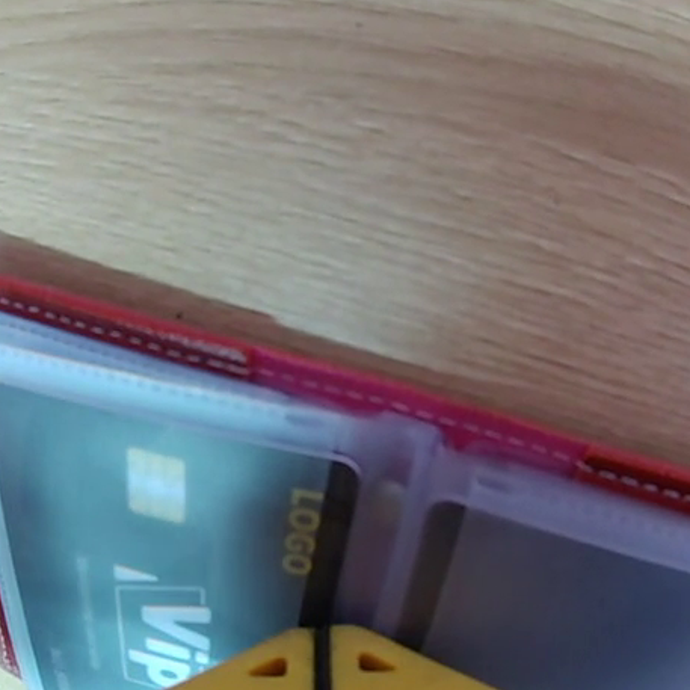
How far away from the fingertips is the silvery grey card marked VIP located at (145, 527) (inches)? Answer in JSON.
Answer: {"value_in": 1.4}
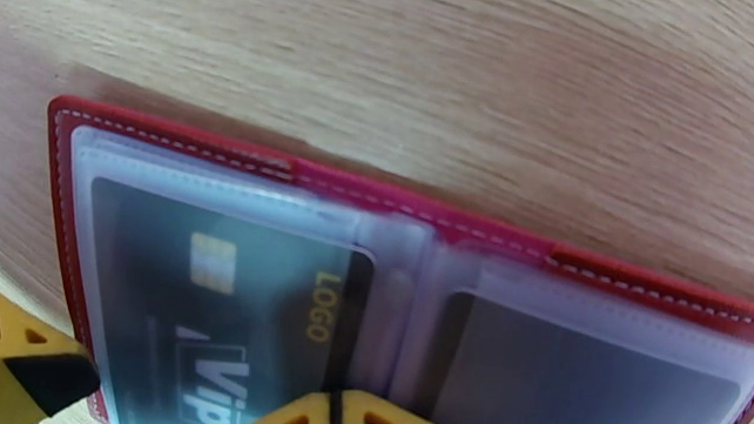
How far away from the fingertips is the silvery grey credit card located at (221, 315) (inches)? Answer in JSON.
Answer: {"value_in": 1.2}
